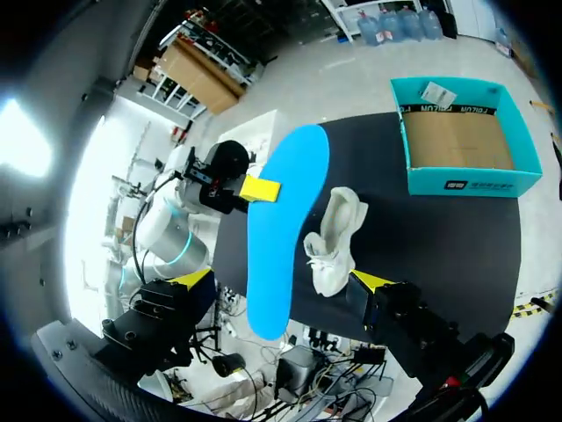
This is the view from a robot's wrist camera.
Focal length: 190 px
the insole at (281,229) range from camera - 18.2 cm
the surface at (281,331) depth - 15.9 cm
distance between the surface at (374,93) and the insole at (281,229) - 184.2 cm
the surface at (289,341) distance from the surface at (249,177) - 154.5 cm
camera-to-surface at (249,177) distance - 20.0 cm
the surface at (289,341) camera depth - 124.2 cm
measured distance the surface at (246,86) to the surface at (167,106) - 232.3 cm
